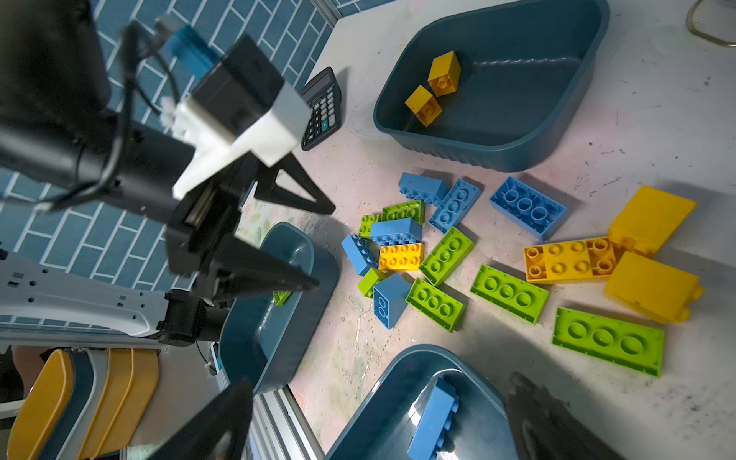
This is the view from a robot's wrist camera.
Imagine the robot picked up the blue tub at <525, 46> and placed it at the green brick at <619, 342>. Would it have moved the object closer to the camera or farther from the camera?
A. farther B. closer
Answer:
B
OK, so which way does the yellow brick at <650, 286> need to be slid to line up with the gripper, left or right in this view?
A. right B. left
Answer:
B
To land on the yellow brick at <650, 286>, should the blue tub at <525, 46> move up or down on screen?
A. down B. up
Answer:
A
